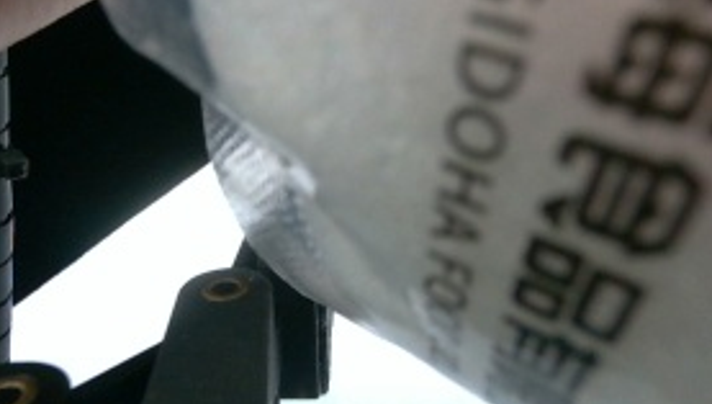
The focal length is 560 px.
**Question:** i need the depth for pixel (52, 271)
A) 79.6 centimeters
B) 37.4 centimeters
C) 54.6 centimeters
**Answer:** B) 37.4 centimeters

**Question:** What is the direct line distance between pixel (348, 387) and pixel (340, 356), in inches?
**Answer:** 0.6 inches

